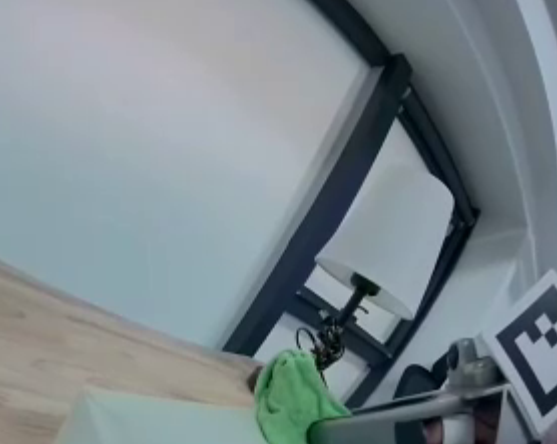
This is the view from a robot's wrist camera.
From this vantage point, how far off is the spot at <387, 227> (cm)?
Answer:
41.8
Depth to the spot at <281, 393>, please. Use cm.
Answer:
20.2
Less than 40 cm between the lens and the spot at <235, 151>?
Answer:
No.
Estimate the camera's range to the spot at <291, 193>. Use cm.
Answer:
98.8
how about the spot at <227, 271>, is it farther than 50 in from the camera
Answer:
No.
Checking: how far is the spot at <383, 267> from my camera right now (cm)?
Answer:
39.5
